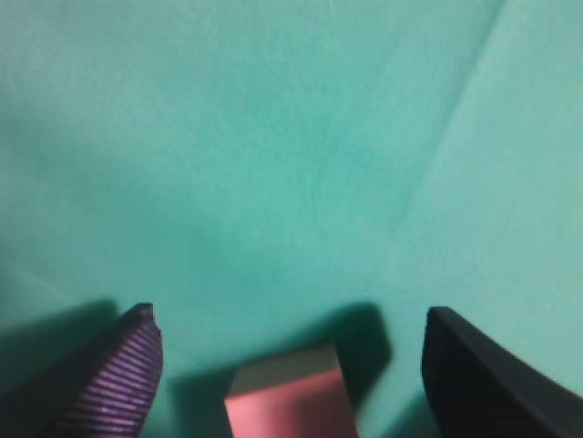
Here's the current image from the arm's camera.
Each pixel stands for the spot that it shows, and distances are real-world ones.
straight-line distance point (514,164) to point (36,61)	16cm
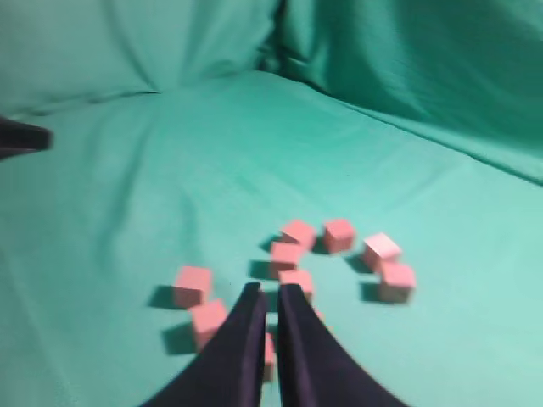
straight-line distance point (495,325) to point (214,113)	63cm
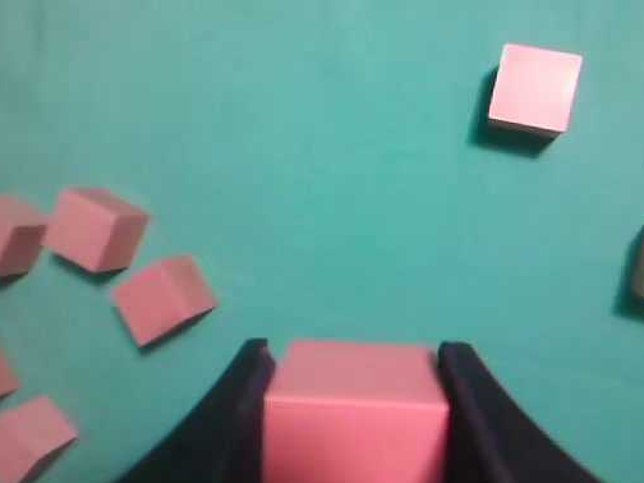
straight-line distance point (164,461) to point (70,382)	29cm
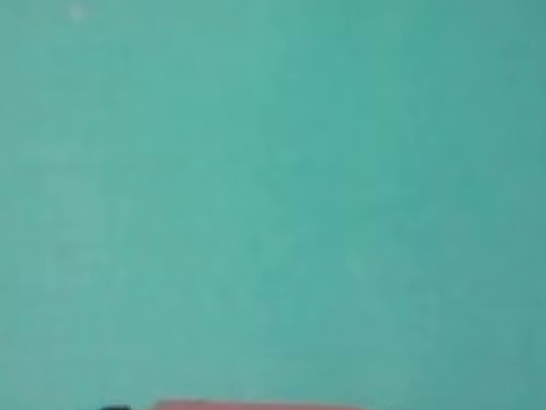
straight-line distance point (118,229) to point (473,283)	7cm
